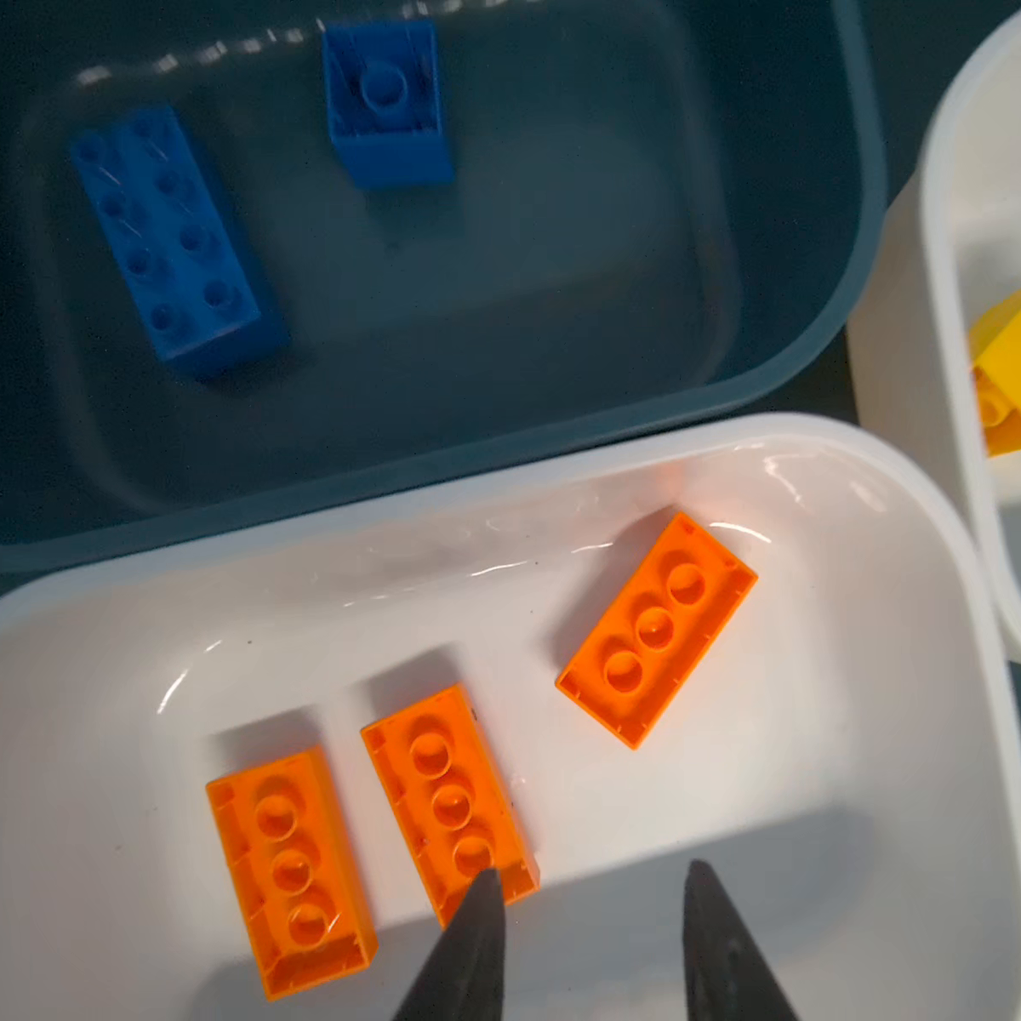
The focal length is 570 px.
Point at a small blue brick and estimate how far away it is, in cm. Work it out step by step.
Position in the image: (213, 324)
Endpoints: (119, 268), (230, 219)
Size in the image = √((230 - 119)² + (268 - 219)²) = 121 px
True size ≈ 3.3 cm
Depth = focal length · true size / size in the image = 570 · 3.3 / 121 = 15.5 cm
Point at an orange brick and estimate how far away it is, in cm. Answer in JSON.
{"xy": [275, 806], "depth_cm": 17.6}
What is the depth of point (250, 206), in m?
0.182
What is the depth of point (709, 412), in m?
0.132
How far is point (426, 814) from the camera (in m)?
0.176
